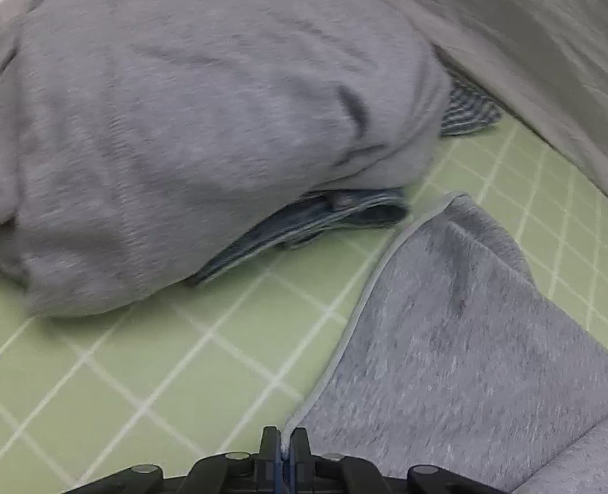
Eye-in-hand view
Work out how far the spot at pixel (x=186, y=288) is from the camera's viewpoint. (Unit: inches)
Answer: Around 8.1 inches.
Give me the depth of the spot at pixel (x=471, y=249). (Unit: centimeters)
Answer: Around 24.1 centimeters.
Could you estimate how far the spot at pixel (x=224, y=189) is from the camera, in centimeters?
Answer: Around 16.9 centimeters.
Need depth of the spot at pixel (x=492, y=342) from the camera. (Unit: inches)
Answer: Around 8.1 inches.
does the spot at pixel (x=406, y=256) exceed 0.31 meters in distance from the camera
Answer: No.
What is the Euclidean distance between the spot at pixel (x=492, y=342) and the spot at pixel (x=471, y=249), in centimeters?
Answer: Around 6.0 centimeters.
